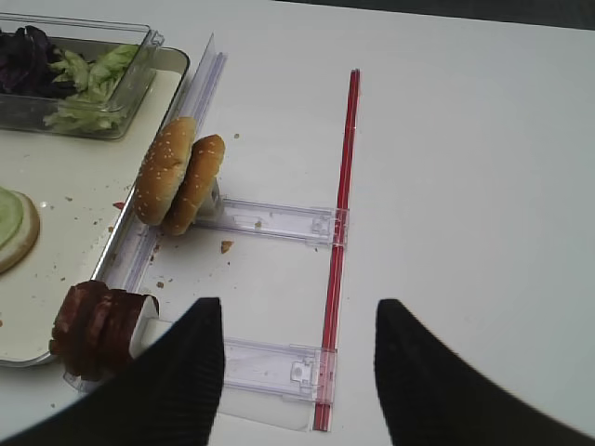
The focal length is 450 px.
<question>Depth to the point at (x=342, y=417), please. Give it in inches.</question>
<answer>about 12.5 inches</answer>
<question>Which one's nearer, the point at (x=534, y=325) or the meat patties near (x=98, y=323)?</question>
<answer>the meat patties near (x=98, y=323)</answer>
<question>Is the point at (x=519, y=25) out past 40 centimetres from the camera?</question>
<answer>yes</answer>
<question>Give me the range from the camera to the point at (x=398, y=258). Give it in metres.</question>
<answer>about 0.396 metres</answer>
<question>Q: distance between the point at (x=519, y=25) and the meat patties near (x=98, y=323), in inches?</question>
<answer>about 24.6 inches</answer>
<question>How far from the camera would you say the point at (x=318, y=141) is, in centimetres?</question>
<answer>about 47.8 centimetres</answer>
